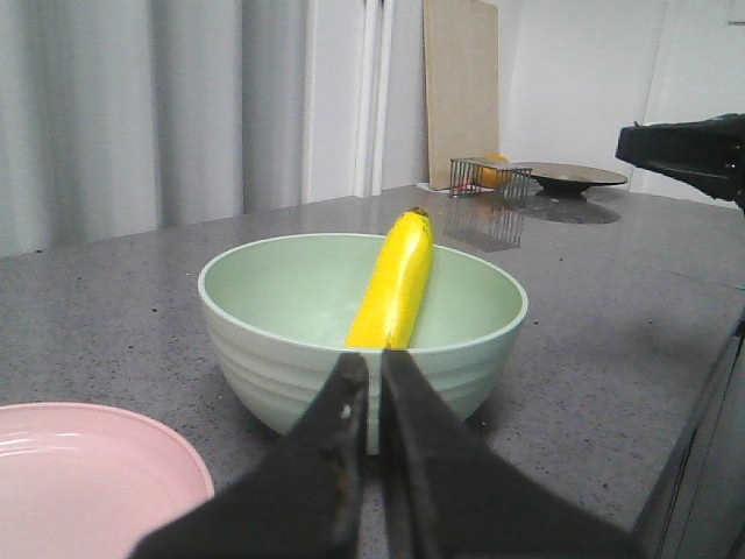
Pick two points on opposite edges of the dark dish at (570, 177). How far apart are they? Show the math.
Real span ≈ 7.6 cm
Edges: (568, 197), (571, 164)
Apparent span = sqrt((571 - 568)^2 + (197 - 164)^2) = 33 px
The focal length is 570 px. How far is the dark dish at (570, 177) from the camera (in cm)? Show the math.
Depth = focal length * real span / apparent span = 570 * 7.6 / 33 = 131.3 cm
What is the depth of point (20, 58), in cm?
60.7
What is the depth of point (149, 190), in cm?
75.3
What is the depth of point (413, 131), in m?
1.086
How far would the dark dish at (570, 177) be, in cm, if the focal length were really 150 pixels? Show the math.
Depth = focal length * real span / apparent span = 150 * 7.6 / 33 = 34.5 cm
